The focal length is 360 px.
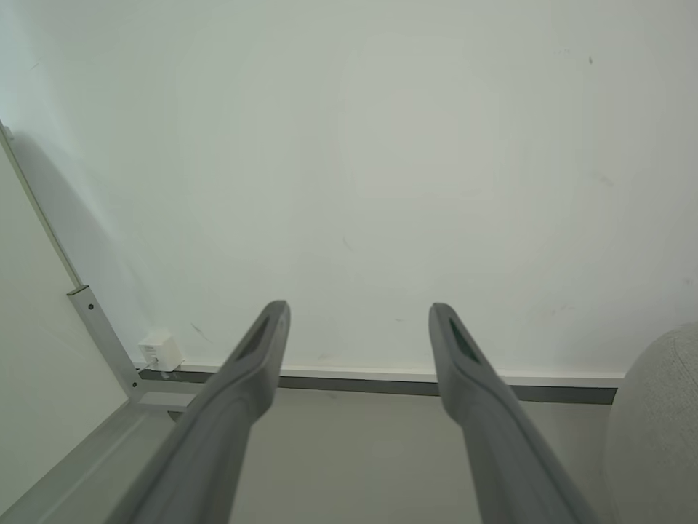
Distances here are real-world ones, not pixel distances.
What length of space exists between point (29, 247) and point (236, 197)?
0.422 meters

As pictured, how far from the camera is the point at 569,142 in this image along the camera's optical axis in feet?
1.632

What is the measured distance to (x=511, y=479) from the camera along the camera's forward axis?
0.058 m

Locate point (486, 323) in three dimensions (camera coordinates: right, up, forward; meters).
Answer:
(0.256, -0.115, 0.648)

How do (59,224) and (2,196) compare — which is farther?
(59,224)

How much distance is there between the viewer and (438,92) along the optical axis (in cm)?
53.0

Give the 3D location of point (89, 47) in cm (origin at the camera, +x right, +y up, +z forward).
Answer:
(-47.8, 39.5, 68.9)

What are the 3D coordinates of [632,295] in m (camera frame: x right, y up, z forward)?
(0.455, -0.053, 0.543)

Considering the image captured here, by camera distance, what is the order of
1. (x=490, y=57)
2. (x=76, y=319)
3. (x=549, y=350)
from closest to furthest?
(x=490, y=57) < (x=549, y=350) < (x=76, y=319)

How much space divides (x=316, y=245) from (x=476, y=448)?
642 mm

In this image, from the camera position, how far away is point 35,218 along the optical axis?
0.733 metres

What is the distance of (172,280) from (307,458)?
20.50 inches

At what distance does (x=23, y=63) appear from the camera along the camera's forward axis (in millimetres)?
752

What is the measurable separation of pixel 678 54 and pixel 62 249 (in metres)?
1.086

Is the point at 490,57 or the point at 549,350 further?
the point at 549,350

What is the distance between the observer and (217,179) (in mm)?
716

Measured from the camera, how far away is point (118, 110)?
2.385 ft

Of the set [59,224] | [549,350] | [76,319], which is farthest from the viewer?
[59,224]

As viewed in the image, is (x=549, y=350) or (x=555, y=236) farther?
(x=549, y=350)

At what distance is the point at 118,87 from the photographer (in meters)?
0.706

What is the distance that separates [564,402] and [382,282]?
1.406ft

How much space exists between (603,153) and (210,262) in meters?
0.752

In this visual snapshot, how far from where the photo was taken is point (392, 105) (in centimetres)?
55.8
